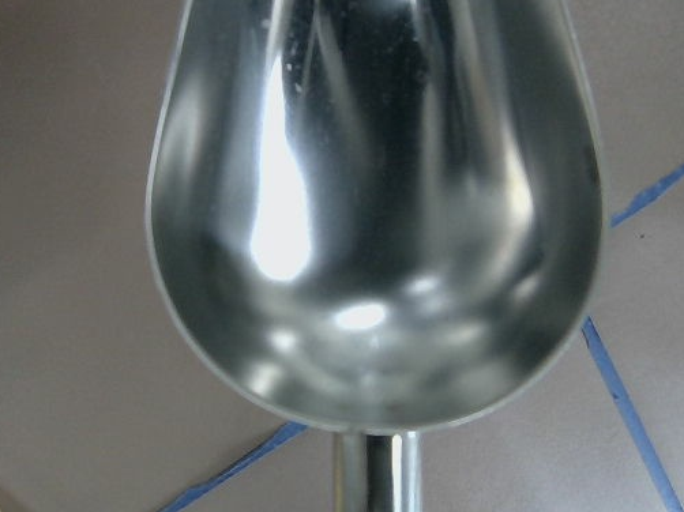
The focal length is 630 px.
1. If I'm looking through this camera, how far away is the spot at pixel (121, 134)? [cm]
The depth is 30.7 cm.
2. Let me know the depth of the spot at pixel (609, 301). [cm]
That's 40.1 cm.
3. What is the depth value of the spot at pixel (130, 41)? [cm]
The camera is 29.8 cm from the spot at pixel (130, 41).
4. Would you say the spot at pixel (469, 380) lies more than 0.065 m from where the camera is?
Yes.
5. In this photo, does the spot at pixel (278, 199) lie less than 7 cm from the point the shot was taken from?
No.
